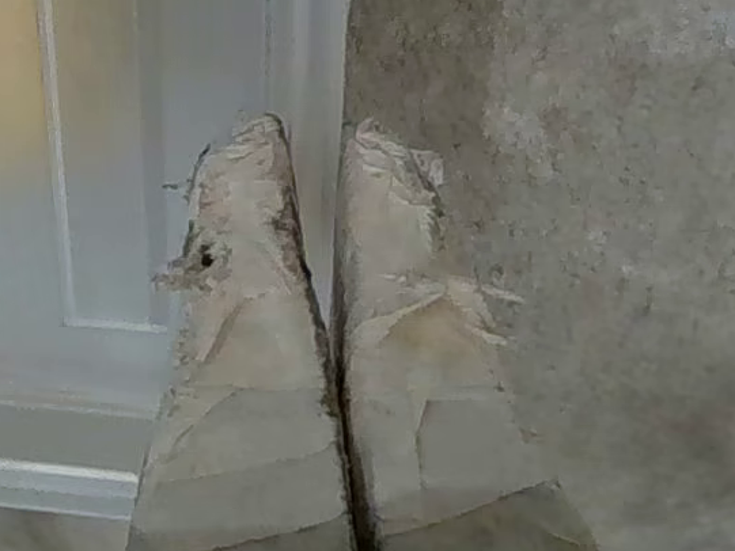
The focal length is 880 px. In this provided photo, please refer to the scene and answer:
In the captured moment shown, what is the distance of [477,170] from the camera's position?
0.207 m

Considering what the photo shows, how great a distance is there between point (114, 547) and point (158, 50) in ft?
0.577

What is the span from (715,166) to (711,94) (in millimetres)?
17

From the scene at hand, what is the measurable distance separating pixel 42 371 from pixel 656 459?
168 millimetres

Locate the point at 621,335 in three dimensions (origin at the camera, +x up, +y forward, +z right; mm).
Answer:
(-15, 231, 62)

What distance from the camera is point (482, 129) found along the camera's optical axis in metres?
0.202

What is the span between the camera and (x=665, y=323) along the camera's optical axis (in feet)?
0.752

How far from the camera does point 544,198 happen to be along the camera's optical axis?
0.211 m

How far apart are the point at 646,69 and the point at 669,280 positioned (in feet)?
0.177

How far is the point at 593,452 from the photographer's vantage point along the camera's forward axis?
251 mm

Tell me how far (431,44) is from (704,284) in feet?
0.293

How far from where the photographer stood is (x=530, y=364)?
23.6 cm

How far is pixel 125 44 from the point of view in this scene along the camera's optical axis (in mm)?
191

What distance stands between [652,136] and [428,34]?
5.5cm

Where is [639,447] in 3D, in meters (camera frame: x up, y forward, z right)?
(-0.045, 0.249, 0.071)

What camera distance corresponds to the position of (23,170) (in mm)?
210

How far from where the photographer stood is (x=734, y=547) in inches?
10.45

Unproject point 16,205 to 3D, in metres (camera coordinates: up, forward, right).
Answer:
(0.018, 0.215, -0.091)
